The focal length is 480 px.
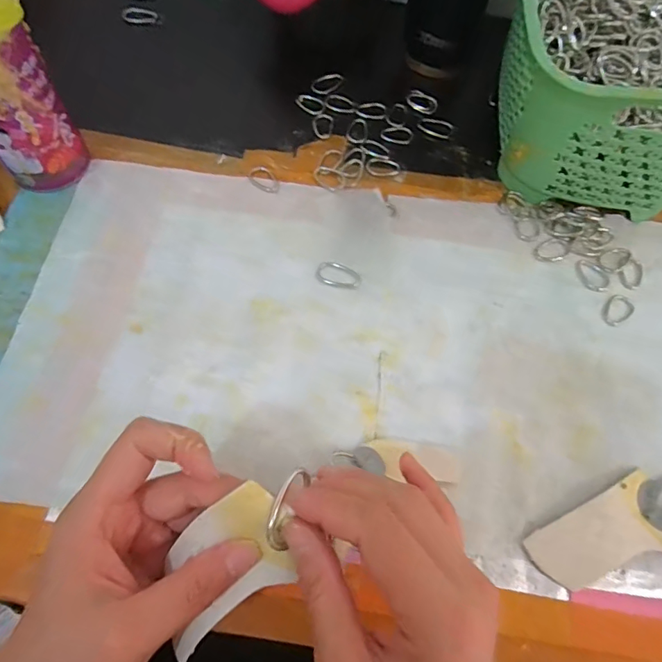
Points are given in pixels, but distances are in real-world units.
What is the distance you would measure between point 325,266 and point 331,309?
0.036 meters

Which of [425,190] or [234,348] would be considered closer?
[234,348]

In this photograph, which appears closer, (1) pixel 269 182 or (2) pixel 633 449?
(2) pixel 633 449

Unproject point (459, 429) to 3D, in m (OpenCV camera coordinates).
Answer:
(0.086, 0.066, 0.323)

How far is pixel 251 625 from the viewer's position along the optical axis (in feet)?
0.938

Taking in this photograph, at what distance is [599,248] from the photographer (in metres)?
0.390

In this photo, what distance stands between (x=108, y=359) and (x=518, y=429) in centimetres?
28.4

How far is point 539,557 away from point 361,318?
7.49 inches

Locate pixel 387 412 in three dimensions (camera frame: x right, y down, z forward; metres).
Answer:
(0.038, 0.055, 0.325)

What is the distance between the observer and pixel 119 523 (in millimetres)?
198

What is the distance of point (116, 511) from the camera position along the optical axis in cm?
19.5

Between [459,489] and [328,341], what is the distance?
0.132 metres

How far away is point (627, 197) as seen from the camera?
1.250 feet

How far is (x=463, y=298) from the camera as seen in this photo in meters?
0.364

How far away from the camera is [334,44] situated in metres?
0.492

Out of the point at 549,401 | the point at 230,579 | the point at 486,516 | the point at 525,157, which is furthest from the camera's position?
the point at 525,157

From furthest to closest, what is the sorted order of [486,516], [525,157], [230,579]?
[525,157] > [486,516] > [230,579]

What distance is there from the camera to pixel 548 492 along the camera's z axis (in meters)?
0.306

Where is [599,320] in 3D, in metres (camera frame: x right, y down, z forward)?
(0.203, -0.008, 0.364)

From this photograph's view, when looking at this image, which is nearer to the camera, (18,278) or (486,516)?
(486,516)

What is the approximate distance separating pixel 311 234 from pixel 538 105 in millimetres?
189

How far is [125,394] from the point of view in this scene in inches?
12.60

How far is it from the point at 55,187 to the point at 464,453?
377mm
